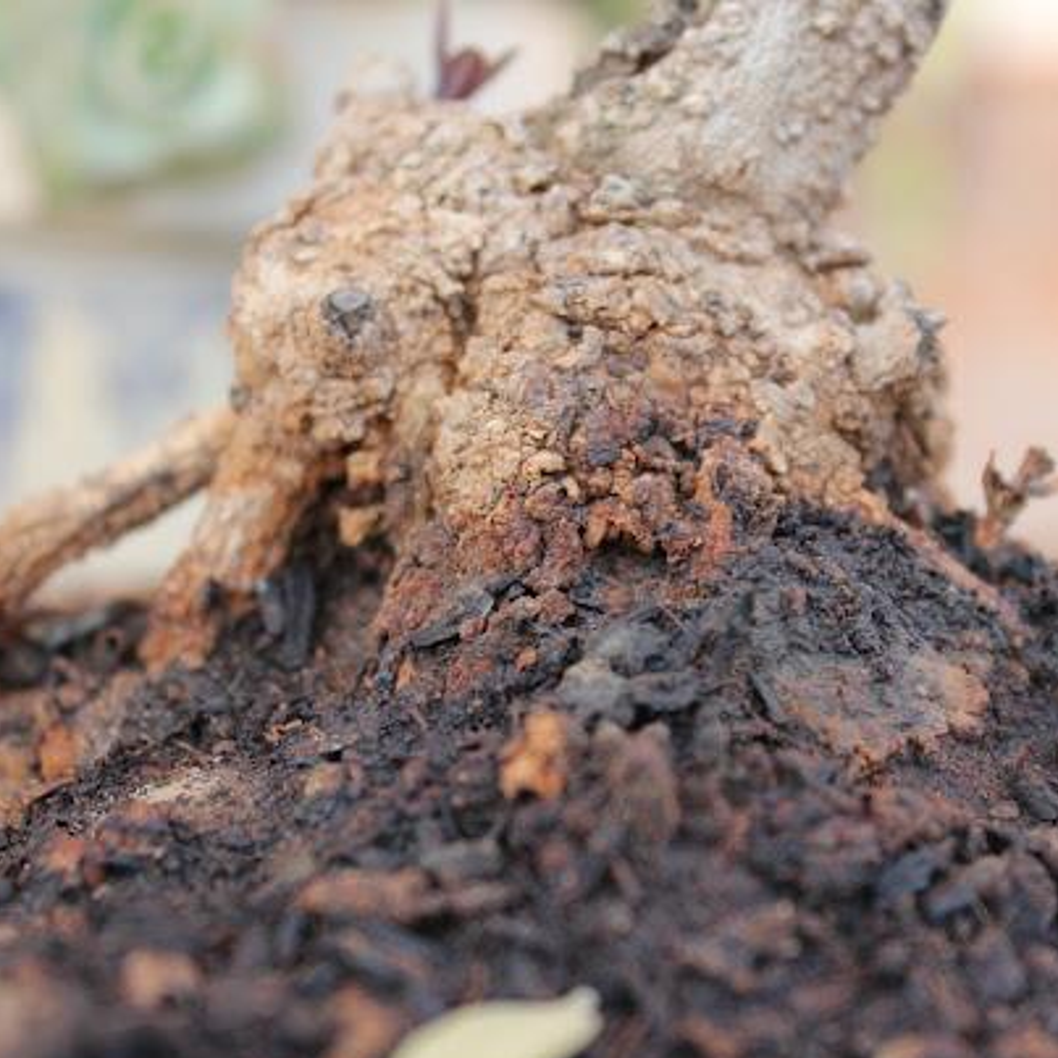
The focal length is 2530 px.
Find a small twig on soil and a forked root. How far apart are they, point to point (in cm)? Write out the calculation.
Small twig on soil: pixel (1017, 492), depth ≈ 28.7 cm
Forked root: pixel (56, 547), depth ≈ 30.7 cm
Gap across the image ≈ 11.3 cm
Depth gap = 30.7 - 28.7 = 2.0 cm
Straight-line distance = √(gap across the image² + depth gap²) = √(11.3² + 2.0²) = 11.5 cm
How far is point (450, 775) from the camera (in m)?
0.232
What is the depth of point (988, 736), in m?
0.256
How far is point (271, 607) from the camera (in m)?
0.288
